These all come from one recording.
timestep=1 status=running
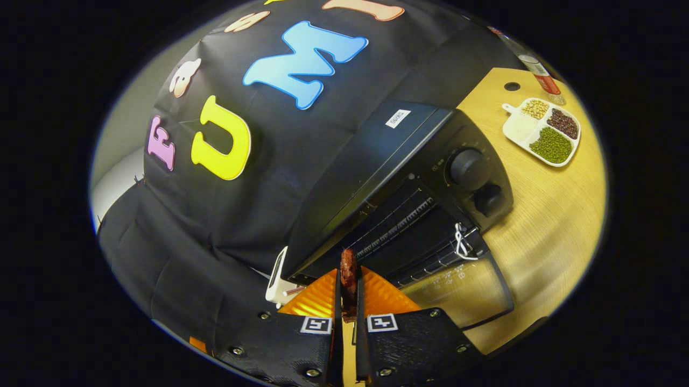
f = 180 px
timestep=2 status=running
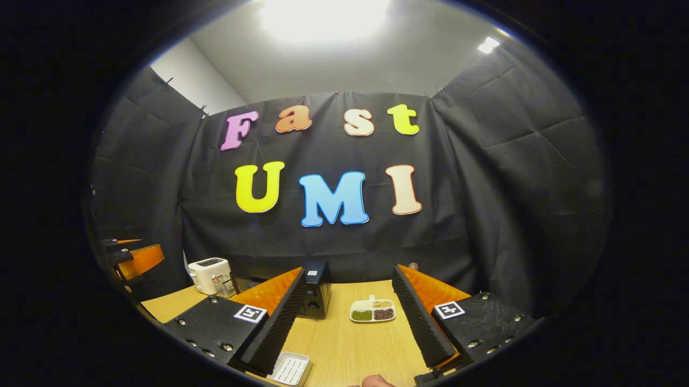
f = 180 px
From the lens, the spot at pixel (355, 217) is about 0.841 meters away.
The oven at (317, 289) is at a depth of 0.443 meters.
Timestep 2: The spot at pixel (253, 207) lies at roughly 0.861 meters from the camera.
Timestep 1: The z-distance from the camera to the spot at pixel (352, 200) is 0.163 meters.
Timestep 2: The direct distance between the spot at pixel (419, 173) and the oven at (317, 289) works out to 0.798 meters.
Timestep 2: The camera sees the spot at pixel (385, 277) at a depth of 0.772 meters.
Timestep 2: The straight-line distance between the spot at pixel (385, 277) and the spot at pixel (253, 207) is 0.814 meters.
